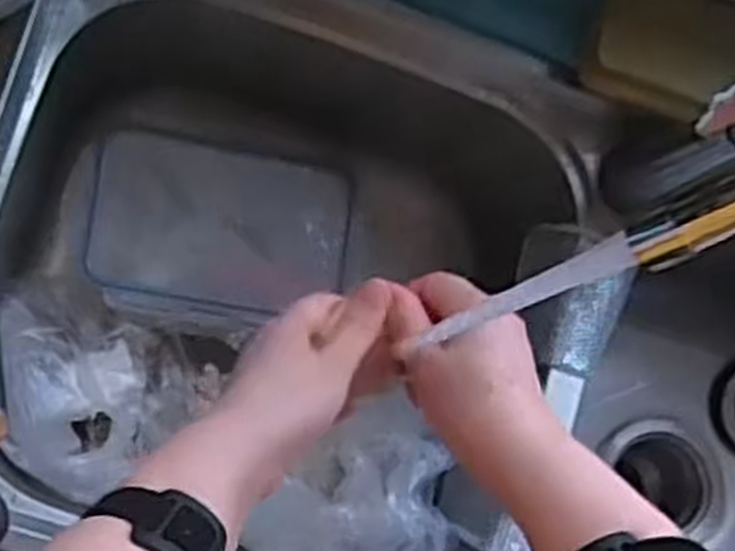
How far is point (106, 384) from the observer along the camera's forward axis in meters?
0.696

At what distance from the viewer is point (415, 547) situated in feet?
2.160

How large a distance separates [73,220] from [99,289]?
0.052 meters

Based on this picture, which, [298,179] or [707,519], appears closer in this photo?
[298,179]

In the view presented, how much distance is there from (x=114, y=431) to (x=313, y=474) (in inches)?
6.32

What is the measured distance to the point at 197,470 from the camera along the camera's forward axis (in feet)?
1.392

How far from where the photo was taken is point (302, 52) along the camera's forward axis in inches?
32.13

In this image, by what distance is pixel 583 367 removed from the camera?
69.1 cm

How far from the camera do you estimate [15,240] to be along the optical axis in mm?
703

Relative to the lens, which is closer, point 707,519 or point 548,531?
point 548,531

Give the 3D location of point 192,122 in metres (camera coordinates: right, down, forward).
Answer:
(-0.131, -0.113, 0.772)

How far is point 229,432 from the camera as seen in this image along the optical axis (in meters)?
0.443

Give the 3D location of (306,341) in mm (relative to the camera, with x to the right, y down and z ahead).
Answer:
(-32, 34, 533)

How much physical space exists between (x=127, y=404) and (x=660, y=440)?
45.5 cm

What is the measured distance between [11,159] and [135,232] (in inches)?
5.36

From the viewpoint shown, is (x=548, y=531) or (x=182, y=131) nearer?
(x=548, y=531)

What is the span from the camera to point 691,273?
89.7cm

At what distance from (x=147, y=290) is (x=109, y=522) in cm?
35.7

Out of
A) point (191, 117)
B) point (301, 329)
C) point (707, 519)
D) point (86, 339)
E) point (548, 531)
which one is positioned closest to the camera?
point (548, 531)

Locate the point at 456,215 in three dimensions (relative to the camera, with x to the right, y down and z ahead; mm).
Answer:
(65, -44, 815)

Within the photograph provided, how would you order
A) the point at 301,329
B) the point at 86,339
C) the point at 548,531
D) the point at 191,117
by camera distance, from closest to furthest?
the point at 548,531
the point at 301,329
the point at 86,339
the point at 191,117

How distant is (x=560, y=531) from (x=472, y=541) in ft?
0.665

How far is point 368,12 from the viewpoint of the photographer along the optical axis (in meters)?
0.690
